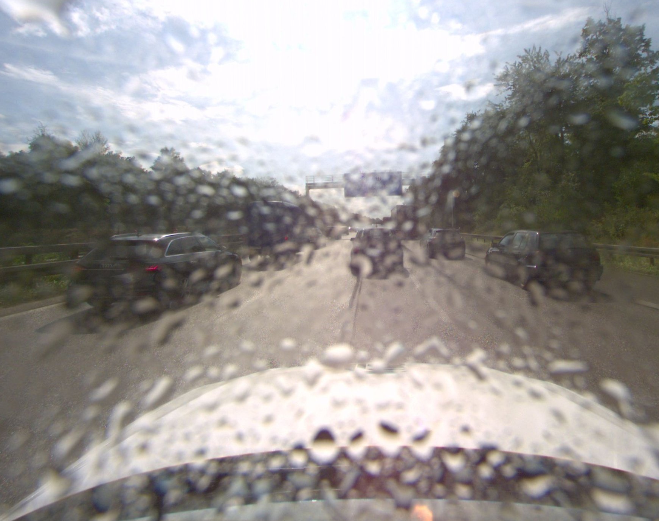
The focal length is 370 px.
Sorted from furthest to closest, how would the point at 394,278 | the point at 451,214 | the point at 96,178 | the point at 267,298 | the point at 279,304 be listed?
the point at 96,178, the point at 451,214, the point at 394,278, the point at 267,298, the point at 279,304

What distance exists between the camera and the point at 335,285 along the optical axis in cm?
969

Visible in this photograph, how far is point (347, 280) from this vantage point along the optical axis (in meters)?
10.3

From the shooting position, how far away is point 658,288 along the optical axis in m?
7.76

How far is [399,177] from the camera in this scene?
4879 centimetres

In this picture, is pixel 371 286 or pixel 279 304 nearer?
pixel 279 304

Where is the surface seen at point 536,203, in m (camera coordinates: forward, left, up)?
(29.93, -18.28, 4.88)

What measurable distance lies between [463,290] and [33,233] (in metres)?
71.2

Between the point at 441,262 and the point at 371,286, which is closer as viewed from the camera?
the point at 371,286

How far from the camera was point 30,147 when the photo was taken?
6922 cm

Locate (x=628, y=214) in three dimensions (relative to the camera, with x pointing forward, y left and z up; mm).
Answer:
(15797, -14279, 2099)

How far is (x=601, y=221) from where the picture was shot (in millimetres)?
19433

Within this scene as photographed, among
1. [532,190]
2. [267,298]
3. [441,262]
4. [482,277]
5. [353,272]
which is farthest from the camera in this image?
[532,190]

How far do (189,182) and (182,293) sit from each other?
7968 cm

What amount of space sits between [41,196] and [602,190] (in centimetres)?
7338

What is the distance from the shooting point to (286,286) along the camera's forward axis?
9848 mm

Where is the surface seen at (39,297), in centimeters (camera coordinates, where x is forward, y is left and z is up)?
(891, 622, -74)

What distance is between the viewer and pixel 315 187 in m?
50.9

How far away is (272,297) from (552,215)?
23983mm

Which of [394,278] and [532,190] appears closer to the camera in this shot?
[394,278]

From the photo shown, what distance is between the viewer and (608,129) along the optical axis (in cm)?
1931

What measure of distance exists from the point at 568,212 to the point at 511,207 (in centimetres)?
1195

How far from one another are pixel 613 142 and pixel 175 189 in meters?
78.2
